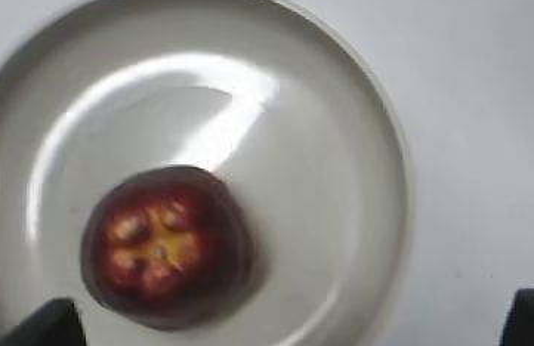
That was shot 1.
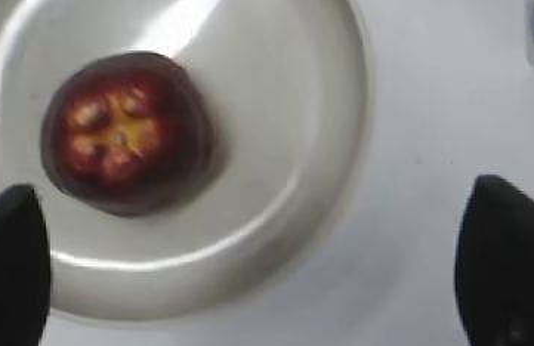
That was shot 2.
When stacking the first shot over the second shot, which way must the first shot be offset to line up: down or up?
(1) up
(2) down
1
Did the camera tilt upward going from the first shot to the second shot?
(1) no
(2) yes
1
